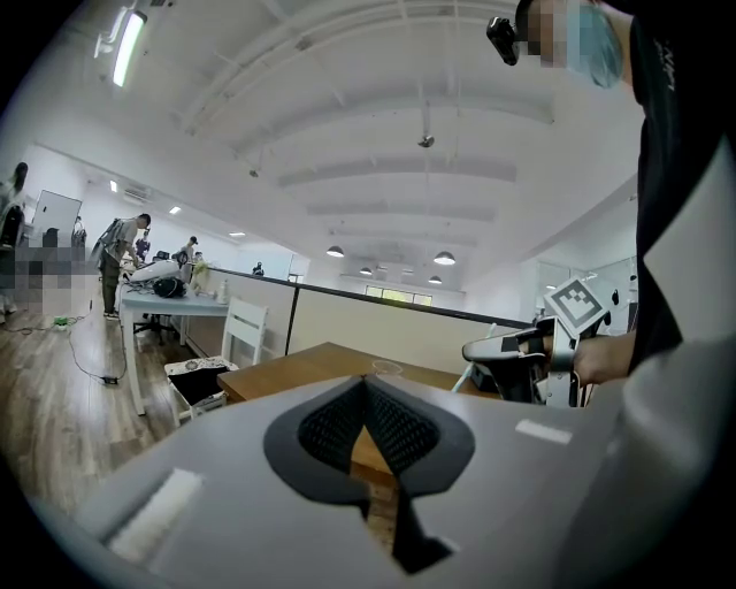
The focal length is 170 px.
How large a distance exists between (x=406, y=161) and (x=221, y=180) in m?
3.893

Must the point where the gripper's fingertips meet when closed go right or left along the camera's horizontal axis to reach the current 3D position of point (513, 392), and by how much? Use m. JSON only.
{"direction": "right", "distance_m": 0.199}

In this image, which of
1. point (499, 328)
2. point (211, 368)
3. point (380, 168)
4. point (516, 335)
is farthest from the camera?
point (380, 168)

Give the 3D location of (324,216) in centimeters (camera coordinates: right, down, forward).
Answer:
(-129.0, -241.2, 520.2)

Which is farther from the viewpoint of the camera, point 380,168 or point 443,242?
point 443,242

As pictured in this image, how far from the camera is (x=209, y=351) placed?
1.387 metres

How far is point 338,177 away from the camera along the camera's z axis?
139.67 inches

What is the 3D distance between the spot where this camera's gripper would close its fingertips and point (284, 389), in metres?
0.407

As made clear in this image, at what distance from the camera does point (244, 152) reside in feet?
8.600

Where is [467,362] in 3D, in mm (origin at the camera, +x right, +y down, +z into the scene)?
(476, 330, 709)

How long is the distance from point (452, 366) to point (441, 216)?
454.1cm

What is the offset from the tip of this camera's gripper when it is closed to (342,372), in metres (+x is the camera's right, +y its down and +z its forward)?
(-0.091, 0.231, 0.472)

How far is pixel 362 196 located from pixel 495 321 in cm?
433.1

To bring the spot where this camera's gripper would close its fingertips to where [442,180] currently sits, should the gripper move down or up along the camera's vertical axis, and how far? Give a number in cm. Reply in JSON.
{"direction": "up", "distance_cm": 240.1}

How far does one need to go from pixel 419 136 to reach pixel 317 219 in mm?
3985

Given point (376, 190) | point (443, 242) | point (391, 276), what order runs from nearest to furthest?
point (376, 190) < point (443, 242) < point (391, 276)

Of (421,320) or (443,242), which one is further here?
(443,242)

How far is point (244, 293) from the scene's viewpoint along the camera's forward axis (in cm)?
119.0

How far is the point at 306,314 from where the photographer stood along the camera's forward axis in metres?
0.988

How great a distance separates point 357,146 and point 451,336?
3.593 meters

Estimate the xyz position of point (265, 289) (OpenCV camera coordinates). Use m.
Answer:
(-0.701, -0.021, 1.117)

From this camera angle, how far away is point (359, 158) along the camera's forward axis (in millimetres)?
2981

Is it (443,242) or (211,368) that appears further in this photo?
(443,242)

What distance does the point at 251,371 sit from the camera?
1.407 ft

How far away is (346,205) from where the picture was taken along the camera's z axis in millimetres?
4576

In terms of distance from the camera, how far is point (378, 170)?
3.216m

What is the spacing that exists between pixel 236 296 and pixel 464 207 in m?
4.723
